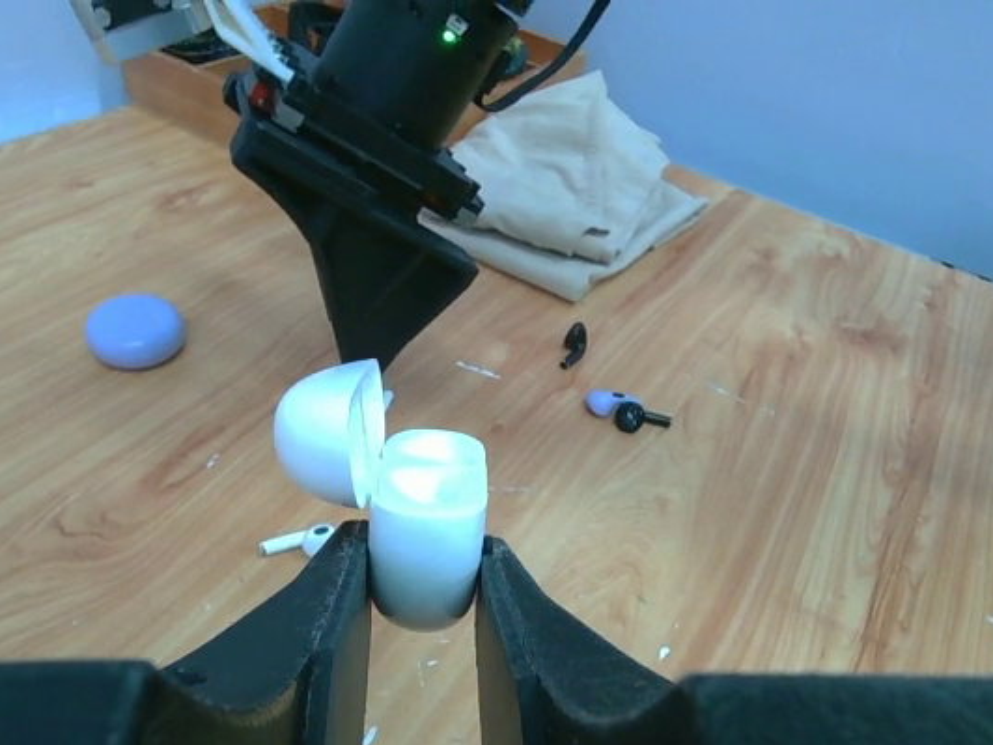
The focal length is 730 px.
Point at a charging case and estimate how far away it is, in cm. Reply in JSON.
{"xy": [419, 480], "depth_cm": 12.2}
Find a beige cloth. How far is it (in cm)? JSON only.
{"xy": [579, 196], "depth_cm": 52.3}
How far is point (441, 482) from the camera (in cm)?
12.3
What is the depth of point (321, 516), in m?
0.33
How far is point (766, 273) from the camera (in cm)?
53.4
